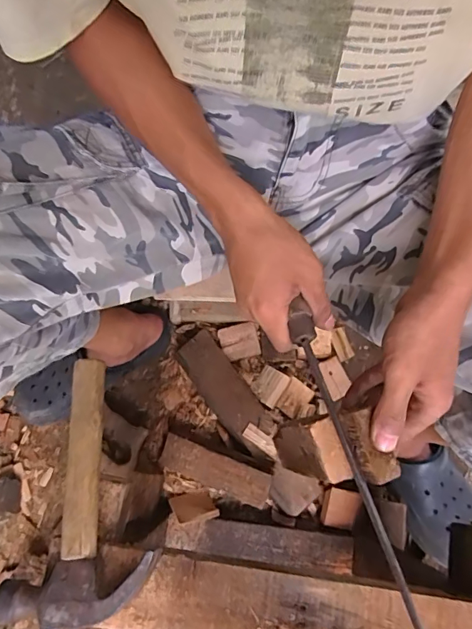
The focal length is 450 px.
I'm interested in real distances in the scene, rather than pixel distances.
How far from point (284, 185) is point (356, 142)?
7.3cm

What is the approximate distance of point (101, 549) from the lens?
38.5 centimetres

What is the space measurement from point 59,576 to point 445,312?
361mm

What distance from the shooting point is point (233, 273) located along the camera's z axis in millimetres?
381

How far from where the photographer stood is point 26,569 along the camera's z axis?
64.9 cm

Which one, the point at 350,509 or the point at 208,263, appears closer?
the point at 208,263

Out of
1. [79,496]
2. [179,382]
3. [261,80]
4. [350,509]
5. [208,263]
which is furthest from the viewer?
[179,382]

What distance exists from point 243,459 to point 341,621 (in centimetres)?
33.1

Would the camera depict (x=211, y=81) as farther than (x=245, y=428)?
No

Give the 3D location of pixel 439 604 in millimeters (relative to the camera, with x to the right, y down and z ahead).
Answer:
(174, 249, 383)

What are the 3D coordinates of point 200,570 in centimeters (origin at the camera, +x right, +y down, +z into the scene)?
(-3.1, 22.0, 38.5)

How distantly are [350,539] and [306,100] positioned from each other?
2.012ft

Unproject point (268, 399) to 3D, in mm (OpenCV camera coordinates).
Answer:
(54, 142, 753)

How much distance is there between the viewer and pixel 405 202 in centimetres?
42.5

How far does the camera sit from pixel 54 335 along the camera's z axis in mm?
493

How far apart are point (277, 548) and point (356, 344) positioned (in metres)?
0.37

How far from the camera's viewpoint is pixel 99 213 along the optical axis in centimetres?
39.8

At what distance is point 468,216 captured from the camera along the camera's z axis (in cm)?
34.8

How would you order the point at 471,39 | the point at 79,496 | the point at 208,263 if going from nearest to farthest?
the point at 471,39, the point at 79,496, the point at 208,263

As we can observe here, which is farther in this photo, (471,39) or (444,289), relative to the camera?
(444,289)

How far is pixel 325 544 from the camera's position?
67.1cm

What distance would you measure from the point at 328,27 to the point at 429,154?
20.8 cm

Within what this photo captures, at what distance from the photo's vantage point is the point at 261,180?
16.67 inches
